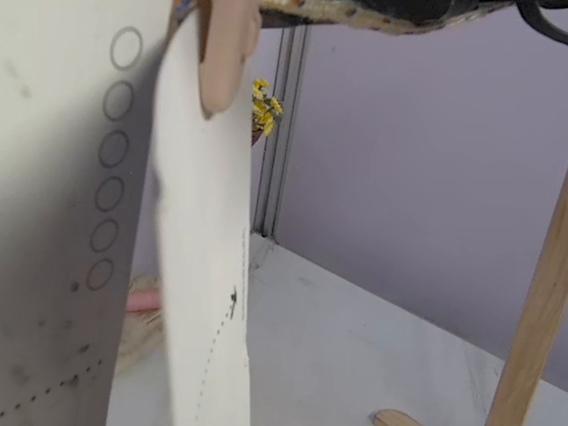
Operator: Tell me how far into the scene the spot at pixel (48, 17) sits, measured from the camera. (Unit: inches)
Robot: The camera is 3.1 in from the spot at pixel (48, 17).
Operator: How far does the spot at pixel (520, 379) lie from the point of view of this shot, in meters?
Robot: Depth: 0.545 m.
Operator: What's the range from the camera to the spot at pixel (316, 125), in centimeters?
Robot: Around 94.3 cm.
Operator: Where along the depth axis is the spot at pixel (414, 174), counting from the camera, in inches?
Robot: Close to 34.7 in.
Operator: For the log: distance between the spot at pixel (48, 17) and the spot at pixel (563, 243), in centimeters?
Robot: Approximately 47.5 cm.
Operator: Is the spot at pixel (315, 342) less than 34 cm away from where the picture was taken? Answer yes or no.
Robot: no
